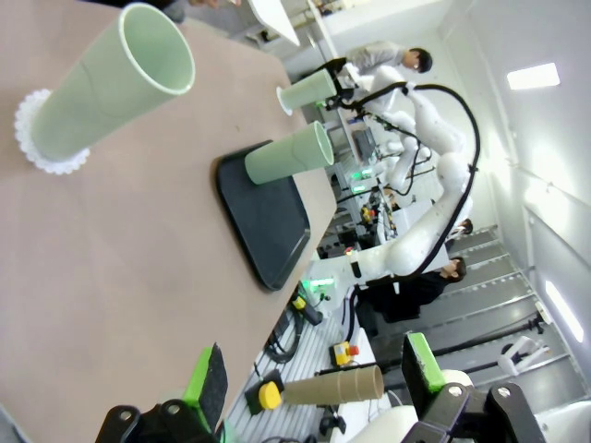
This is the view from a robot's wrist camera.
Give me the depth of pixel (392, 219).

9.0 ft

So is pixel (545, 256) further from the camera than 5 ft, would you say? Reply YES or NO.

YES

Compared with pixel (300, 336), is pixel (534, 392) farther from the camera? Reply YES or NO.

YES

